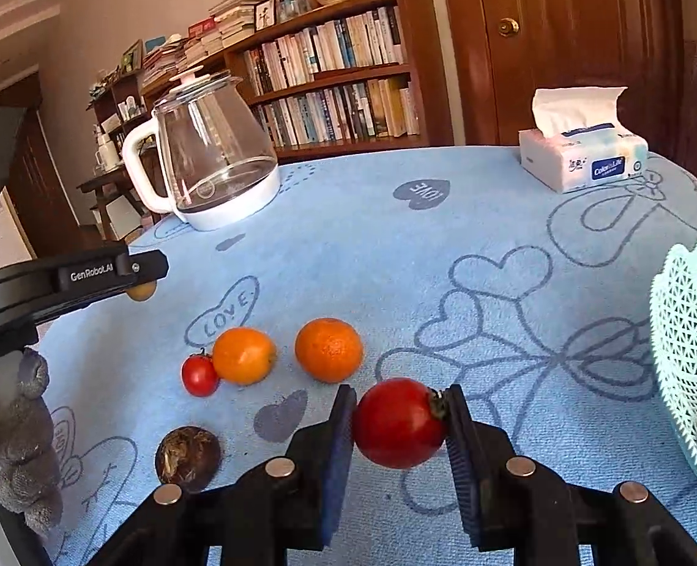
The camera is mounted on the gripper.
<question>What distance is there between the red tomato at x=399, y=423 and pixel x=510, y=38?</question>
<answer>1.335 meters.</answer>
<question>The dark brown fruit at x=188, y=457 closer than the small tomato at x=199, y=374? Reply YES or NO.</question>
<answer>YES.</answer>
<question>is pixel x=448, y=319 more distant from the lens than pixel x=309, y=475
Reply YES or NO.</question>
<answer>YES.</answer>
